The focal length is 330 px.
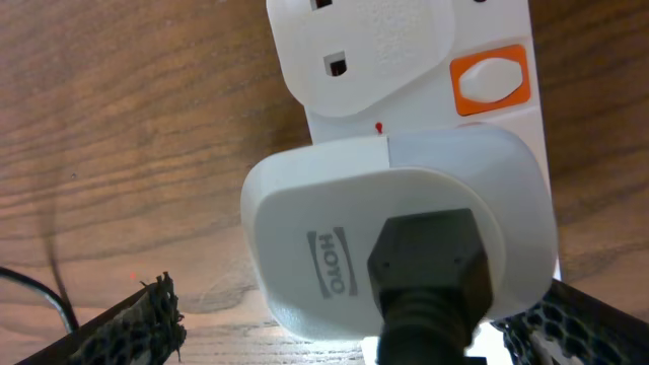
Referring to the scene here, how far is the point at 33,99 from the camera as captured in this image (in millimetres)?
158

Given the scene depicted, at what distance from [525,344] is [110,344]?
9.6 centimetres

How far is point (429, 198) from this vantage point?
2.50 inches

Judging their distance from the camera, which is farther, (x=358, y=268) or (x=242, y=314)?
(x=242, y=314)

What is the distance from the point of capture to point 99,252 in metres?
0.169

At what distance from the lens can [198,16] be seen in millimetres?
129

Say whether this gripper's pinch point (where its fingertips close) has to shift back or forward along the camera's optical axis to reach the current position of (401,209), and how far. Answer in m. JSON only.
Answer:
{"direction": "back", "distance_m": 0.029}

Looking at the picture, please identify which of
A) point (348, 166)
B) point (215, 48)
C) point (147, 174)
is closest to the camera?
point (348, 166)

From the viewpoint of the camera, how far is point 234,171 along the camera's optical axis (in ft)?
0.460

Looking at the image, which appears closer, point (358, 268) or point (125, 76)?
point (358, 268)

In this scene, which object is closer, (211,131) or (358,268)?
(358,268)

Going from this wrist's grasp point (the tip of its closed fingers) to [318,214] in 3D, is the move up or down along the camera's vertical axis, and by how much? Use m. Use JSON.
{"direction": "up", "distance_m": 0.028}

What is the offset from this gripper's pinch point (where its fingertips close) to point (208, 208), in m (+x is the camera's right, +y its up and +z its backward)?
(-0.050, 0.023, -0.052)

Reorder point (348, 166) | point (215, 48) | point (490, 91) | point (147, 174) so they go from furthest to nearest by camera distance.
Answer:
point (147, 174) → point (215, 48) → point (490, 91) → point (348, 166)

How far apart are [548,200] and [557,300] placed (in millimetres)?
23

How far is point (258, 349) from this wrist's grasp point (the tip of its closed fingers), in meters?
0.084

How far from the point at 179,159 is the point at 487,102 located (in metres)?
0.122

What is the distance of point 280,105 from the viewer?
129 millimetres

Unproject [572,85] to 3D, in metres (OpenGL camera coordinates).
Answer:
(0.081, 0.031, -0.105)

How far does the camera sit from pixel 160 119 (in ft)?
0.470

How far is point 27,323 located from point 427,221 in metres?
0.249

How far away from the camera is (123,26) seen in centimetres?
13.8

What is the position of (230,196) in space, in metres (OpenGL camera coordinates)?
(-0.039, -0.007, -0.143)

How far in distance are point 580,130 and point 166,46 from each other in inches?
6.17

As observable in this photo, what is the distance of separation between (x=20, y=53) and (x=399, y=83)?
17.8 cm

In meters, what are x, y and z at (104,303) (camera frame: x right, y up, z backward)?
(-0.117, -0.066, -0.176)

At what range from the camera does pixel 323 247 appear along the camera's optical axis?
73 mm
